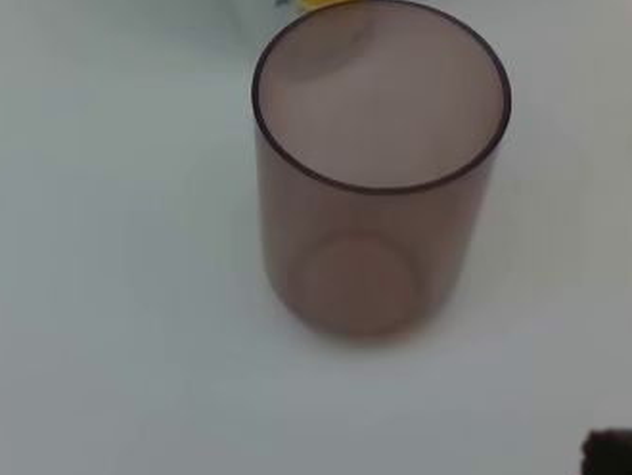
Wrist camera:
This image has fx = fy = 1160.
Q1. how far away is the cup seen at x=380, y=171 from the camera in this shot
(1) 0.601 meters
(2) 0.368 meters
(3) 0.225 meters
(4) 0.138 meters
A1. 2

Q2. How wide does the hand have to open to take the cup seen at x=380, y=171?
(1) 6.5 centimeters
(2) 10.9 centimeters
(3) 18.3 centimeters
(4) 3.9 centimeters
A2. 1

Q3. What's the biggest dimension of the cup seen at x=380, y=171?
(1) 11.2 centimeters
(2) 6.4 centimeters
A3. 1

